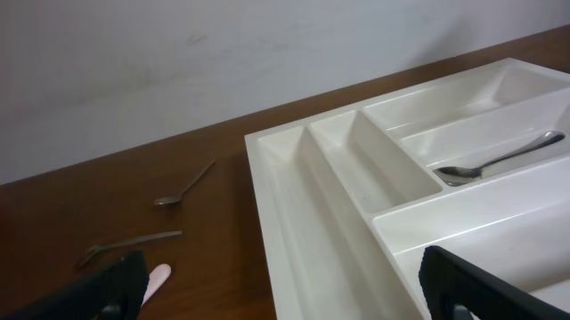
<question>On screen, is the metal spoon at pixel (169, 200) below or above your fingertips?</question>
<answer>The metal spoon at pixel (169, 200) appears above the fingertips in the picture.</answer>
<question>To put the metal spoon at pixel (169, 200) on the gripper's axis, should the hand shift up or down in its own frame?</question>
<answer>The gripper should go down.</answer>
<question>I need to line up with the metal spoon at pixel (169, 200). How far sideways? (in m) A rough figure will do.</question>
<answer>I'd say 0.17 meters to the left.</answer>
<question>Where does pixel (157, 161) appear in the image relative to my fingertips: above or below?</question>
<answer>Pixel (157, 161) appears above the fingertips in the image.</answer>
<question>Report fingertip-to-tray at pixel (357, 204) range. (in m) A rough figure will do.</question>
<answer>Around 0.18 meters to the tray.</answer>
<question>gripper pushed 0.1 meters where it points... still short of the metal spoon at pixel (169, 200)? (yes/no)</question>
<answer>yes</answer>
